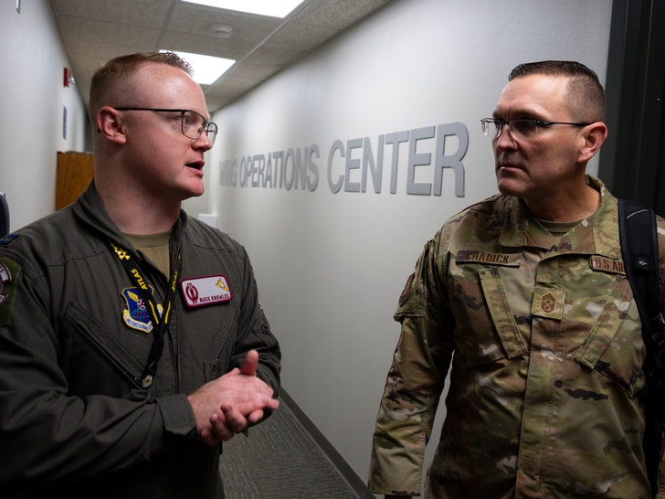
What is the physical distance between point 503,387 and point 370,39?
2288 mm

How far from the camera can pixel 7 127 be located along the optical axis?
1969 millimetres

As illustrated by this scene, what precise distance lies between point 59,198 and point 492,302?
3.37 metres

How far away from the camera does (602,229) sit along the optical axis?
1259 mm

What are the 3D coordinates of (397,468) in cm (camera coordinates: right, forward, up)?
(15, 130, -50)

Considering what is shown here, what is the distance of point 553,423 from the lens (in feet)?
3.89

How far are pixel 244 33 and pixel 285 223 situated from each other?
4.54 feet

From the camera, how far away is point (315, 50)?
378 cm

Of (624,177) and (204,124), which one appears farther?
(624,177)

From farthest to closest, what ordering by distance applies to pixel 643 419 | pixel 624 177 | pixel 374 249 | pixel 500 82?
pixel 374 249 > pixel 500 82 > pixel 624 177 > pixel 643 419

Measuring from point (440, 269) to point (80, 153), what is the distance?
3.31m

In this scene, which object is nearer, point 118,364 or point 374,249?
point 118,364

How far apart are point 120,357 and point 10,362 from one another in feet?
0.58

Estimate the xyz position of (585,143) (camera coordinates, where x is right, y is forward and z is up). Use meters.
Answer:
(0.58, 1.28, 0.24)

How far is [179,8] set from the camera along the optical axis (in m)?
3.09

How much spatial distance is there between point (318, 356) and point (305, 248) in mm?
736

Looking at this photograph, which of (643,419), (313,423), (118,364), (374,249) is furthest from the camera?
(313,423)

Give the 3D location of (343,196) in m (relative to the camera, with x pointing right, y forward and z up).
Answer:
(0.06, 3.23, 0.31)

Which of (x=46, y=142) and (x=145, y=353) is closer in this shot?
(x=145, y=353)

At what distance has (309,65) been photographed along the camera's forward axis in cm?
387

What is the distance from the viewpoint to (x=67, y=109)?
4519 mm

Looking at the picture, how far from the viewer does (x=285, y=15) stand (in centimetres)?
310

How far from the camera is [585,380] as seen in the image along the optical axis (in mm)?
1178
